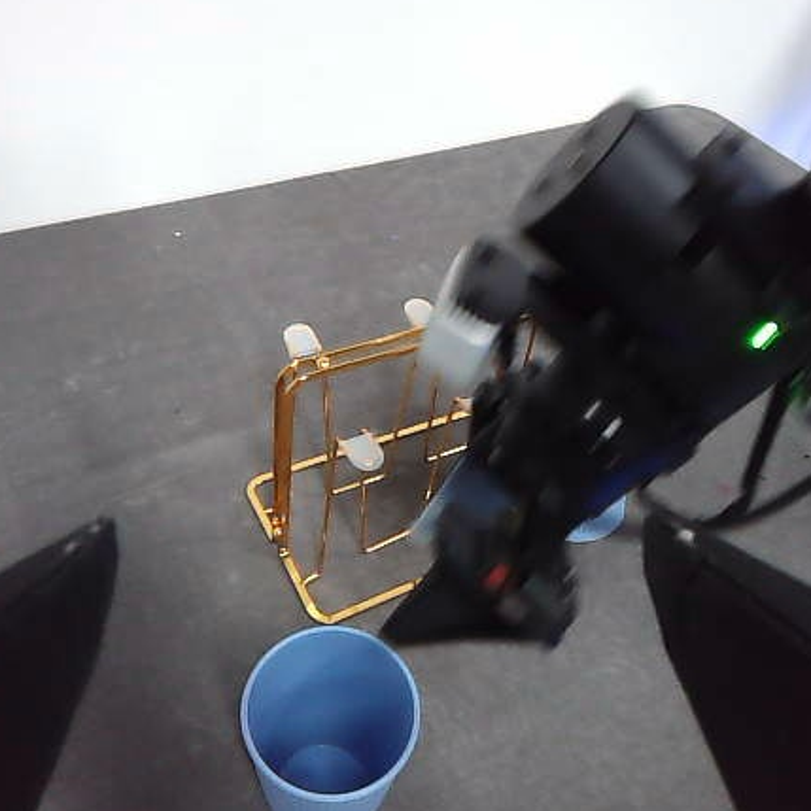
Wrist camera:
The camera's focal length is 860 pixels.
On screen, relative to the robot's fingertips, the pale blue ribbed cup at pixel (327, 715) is lower.
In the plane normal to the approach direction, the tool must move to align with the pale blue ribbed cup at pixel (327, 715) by 1.2 in to the left and 10.7 in down.
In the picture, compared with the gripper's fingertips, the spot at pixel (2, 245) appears higher.
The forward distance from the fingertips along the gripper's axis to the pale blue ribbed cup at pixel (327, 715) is 10.2 in.
